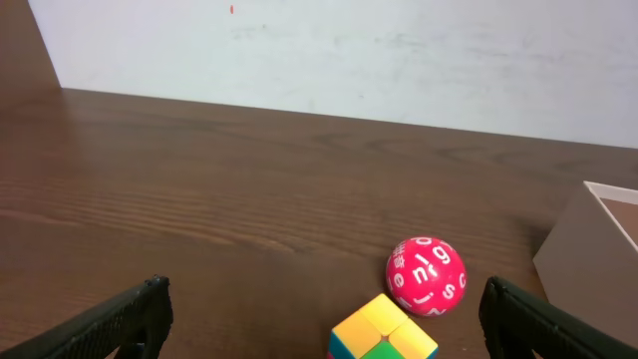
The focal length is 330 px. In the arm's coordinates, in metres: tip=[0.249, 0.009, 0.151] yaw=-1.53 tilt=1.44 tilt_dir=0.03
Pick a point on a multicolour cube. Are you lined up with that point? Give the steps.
Multicolour cube: at (377, 334)
Spot straight below the gripper: below the picture
Gap right in the picture ~ 0.046 m
Gap up in the picture ~ 0.057 m
Picture right, in the arm's axes = (cos(yaw), sin(yaw)) = (cos(-1.53), sin(-1.53)) = (0.041, -0.999)
Picture up, in the arm's axes = (-sin(yaw), cos(yaw)) = (0.999, 0.041)
Move = gap right * picture right + gap up * picture up = 0.046 * (0.041, -0.999) + 0.057 * (0.999, 0.041) = (0.059, -0.044) m
Target = tip + move = (0.249, 0.009) + (0.059, -0.044) = (0.308, -0.035) m
Length of the move = sqrt(0.059**2 + (-0.044)**2) = 0.074 m
Lined up (within 0.02 m)? 0.074 >= 0.02, so no
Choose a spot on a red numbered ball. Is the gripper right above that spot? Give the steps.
Red numbered ball: at (426, 275)
Spot straight below the gripper: below the picture
Gap right in the picture ~ 0.089 m
Gap up in the picture ~ 0.103 m
Picture right, in the arm's axes = (cos(yaw), sin(yaw)) = (cos(-1.53), sin(-1.53)) = (0.041, -0.999)
Picture up, in the arm's axes = (-sin(yaw), cos(yaw)) = (0.999, 0.041)
Move = gap right * picture right + gap up * picture up = 0.089 * (0.041, -0.999) + 0.103 * (0.999, 0.041) = (0.107, -0.085) m
Target = tip + move = (0.249, 0.009) + (0.107, -0.085) = (0.356, -0.076) m
Length of the move = sqrt(0.107**2 + (-0.085)**2) = 0.137 m
Lined up (within 0.02 m)? 0.137 >= 0.02, so no
